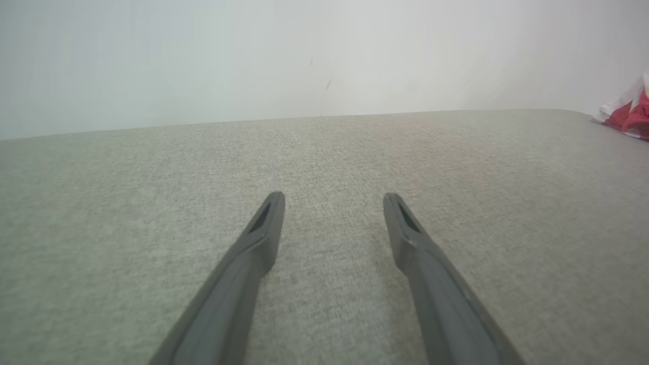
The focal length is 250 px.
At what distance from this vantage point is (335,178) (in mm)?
142

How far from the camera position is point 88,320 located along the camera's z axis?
0.070 meters

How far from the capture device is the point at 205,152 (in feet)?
0.523

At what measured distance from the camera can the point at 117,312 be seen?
0.073 metres

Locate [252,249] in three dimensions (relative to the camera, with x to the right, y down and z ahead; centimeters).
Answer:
(-2.2, 1.8, 7.6)

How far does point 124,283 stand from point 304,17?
1.374 feet

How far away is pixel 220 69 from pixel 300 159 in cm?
30.3

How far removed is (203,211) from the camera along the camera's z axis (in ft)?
0.364

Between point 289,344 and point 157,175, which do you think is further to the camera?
point 157,175

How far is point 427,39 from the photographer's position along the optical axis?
448 mm

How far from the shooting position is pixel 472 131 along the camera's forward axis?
0.235 metres

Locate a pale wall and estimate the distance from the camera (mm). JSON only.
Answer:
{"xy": [303, 56], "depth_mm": 396}

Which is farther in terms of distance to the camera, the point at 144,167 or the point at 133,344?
the point at 144,167

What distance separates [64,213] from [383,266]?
14.3cm

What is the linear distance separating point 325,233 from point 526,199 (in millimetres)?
126

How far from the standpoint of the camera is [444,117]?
0.876 ft

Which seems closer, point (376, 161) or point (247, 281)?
point (247, 281)

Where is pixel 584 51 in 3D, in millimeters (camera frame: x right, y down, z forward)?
(686, -373, 585)

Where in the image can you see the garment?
(628, 113)
